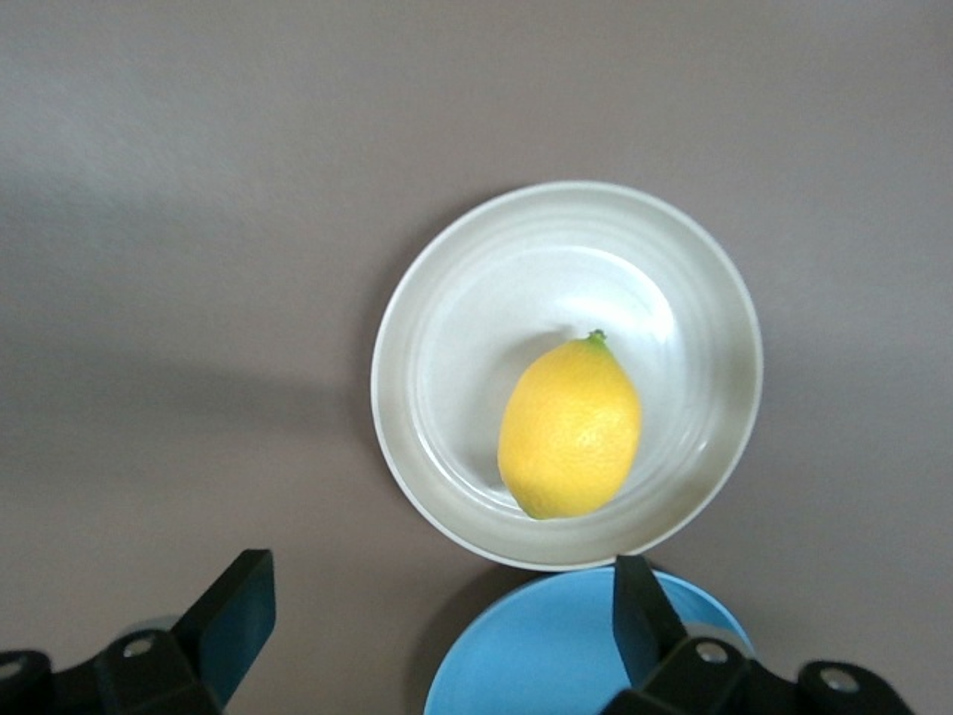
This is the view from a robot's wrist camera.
To grab the lemon, should the operator jog the gripper to the right or left, as seen in the camera image?

right

Which sideways error, right or left from the camera's view, does the gripper have when the lemon is the reference?

left

